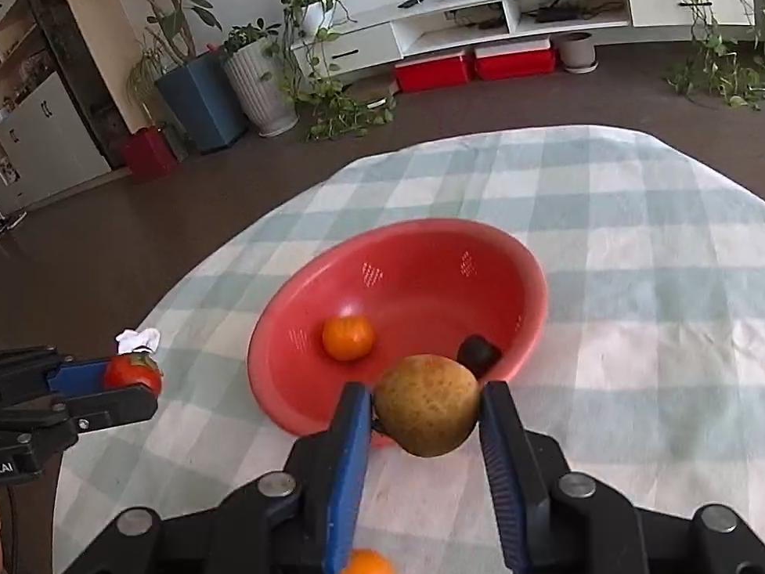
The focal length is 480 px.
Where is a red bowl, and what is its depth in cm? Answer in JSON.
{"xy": [431, 283], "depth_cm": 37.2}
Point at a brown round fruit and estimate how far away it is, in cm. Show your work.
Position in the image: (427, 395)
Edge pixels: (389, 369), (467, 436)
Size in pixels = √((467 − 389)² + (436 − 369)²) = 103 px
Actual size ≈ 2.6 cm
Distance from the camera = focal length × actual size ÷ size in pixels = 480 × 2.6 ÷ 103 = 12.1 cm
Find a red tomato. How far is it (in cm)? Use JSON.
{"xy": [136, 367], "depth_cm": 20.8}
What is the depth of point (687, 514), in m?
0.198
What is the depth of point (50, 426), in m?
0.152
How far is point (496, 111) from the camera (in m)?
1.774
